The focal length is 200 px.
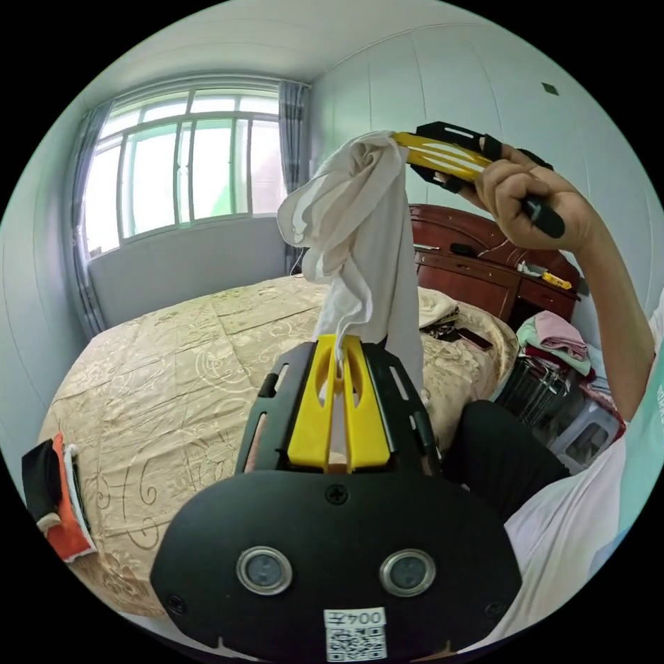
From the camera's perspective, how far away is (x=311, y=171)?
8.351ft

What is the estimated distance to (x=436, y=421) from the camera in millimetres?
571

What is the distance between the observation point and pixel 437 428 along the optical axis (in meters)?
0.55

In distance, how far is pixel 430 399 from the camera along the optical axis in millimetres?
648
